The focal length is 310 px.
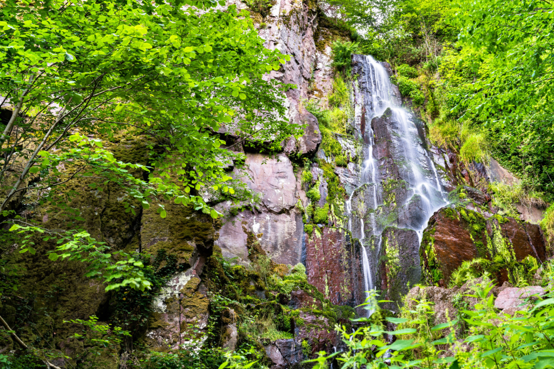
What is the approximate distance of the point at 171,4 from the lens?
4.67m

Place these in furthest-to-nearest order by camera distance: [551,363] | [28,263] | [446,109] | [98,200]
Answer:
[446,109] → [98,200] → [28,263] → [551,363]

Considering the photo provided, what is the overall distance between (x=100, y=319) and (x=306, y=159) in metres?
9.12

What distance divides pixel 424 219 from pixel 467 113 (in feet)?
17.2

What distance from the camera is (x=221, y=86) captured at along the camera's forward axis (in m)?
4.24

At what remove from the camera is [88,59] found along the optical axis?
3.25 m

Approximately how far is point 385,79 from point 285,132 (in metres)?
13.8

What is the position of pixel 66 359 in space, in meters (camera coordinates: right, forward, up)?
(-2.70, 4.02, -2.25)

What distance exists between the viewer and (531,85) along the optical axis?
638cm

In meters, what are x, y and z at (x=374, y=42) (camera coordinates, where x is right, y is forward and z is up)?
(6.26, 20.22, 9.18)

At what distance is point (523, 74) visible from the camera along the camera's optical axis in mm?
6484

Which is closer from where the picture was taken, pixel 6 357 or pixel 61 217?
pixel 6 357

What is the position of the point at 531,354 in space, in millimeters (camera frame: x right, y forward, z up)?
(883, 1090, -592)

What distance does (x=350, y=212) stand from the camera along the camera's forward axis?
12039mm

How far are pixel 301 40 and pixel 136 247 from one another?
1456 cm

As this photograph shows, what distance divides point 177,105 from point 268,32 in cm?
1221

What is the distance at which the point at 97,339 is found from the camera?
3.72 metres

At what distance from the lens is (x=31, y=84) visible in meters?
3.54

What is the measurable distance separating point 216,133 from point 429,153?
33.0 feet

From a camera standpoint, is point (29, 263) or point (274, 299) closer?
point (29, 263)

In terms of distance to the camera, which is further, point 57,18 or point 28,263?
point 28,263

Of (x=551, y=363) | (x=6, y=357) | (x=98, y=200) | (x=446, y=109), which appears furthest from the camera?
(x=446, y=109)

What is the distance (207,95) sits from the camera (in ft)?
13.5
